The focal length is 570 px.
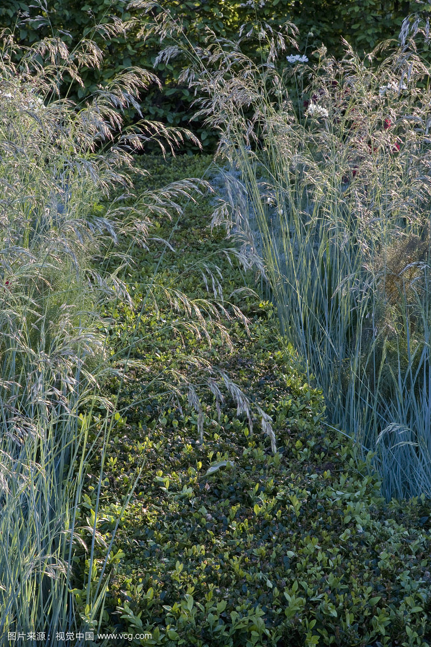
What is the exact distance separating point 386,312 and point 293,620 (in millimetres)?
1468

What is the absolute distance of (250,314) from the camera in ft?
11.5

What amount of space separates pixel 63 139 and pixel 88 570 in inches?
79.9

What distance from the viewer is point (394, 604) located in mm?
1839

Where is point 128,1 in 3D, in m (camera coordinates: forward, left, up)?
(6.14, 0.93, 3.46)

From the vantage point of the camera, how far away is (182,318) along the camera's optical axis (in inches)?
86.4

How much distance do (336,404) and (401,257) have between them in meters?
0.82

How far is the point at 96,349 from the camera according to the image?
2.39 m

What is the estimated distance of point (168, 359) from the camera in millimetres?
2900

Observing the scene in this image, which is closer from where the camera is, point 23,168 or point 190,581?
point 190,581

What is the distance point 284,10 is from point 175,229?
3.75 meters

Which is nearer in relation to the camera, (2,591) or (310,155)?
(2,591)

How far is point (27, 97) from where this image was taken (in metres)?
3.07

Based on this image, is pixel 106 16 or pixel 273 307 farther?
pixel 106 16

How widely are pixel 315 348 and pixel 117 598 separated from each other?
167 cm

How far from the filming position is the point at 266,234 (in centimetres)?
349

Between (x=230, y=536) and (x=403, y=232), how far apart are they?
66.9 inches

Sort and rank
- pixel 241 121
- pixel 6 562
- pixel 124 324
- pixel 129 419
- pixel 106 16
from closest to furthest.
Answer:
pixel 6 562
pixel 129 419
pixel 124 324
pixel 241 121
pixel 106 16

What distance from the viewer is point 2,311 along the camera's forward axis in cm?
191

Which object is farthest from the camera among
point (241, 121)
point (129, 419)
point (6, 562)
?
point (241, 121)

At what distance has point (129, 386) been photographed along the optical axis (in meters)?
2.75

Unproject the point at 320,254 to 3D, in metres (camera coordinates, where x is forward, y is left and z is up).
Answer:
(3.25, -0.60, 0.39)

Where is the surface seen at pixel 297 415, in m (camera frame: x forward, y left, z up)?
(2.65, -0.38, -0.43)
